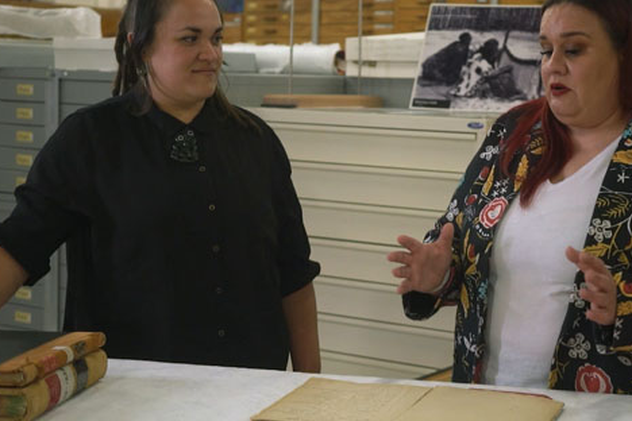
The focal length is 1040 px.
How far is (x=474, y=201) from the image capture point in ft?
6.52

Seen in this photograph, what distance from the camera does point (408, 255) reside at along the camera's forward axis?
6.16ft

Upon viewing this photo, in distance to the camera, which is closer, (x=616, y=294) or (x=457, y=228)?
(x=616, y=294)

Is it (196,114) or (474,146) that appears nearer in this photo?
(196,114)

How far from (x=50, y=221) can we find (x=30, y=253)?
0.23 feet

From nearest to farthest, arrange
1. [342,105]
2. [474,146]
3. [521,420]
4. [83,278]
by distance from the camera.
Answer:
1. [521,420]
2. [83,278]
3. [474,146]
4. [342,105]

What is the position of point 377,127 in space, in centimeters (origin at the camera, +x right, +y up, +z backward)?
(20, 26, -330)

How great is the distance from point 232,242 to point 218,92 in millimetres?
336

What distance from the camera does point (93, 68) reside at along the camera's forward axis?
3.87 m

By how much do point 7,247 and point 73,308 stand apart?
0.59ft

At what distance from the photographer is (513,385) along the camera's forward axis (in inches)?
72.6

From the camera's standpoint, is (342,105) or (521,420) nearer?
(521,420)

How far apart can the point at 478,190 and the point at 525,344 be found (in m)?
0.32

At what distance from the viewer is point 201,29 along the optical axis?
2088 millimetres

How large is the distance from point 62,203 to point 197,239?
0.27 metres

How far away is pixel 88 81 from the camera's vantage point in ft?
12.3

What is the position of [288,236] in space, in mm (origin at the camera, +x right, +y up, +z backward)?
(-58, -55, -2206)

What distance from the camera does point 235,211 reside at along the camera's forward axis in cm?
207

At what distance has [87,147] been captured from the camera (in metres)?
2.05

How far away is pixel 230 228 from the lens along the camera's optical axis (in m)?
2.06

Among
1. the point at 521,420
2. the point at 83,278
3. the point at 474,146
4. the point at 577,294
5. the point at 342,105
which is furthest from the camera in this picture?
the point at 342,105

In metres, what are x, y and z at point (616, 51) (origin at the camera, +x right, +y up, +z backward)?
(0.55, 0.29, -1.89)

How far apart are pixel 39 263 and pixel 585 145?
1067mm
